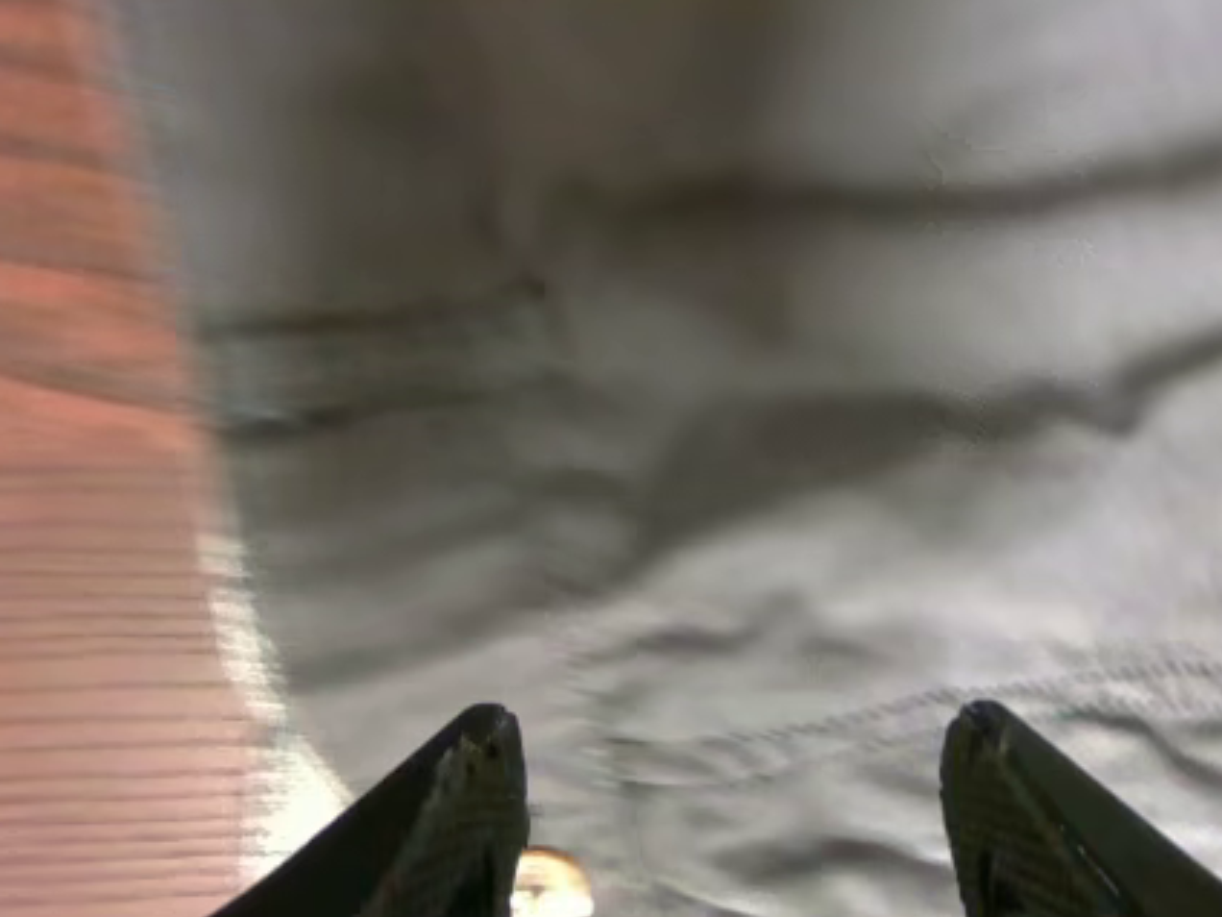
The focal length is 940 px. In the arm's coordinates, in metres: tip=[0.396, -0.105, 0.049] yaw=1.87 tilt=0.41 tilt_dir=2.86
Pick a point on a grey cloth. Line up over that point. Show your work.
Grey cloth: pixel (906, 307)
Where the gripper would land: (648, 588)
Offset right in the picture ≈ 0.041 m
Offset up in the picture ≈ 0.046 m
Picture right, in the arm's axes = (cos(yaw), sin(yaw)) = (cos(1.87), sin(1.87)) = (-0.295, 0.956)
Picture up, in the arm's axes = (-sin(yaw), cos(yaw)) = (-0.956, -0.295)
Move = offset right × picture right + offset up × picture up = 0.041 × (-0.295, 0.956) + 0.046 × (-0.956, -0.295) = (-0.056, 0.026) m
Target = tip + move = (0.396, -0.105) + (-0.056, 0.026) = (0.340, -0.079) m
Distance to move = √((-0.056)² + 0.026²) = 0.062 m
Lined up to begin with (within 0.02 m)? 0.062 ≥ 0.02, so no
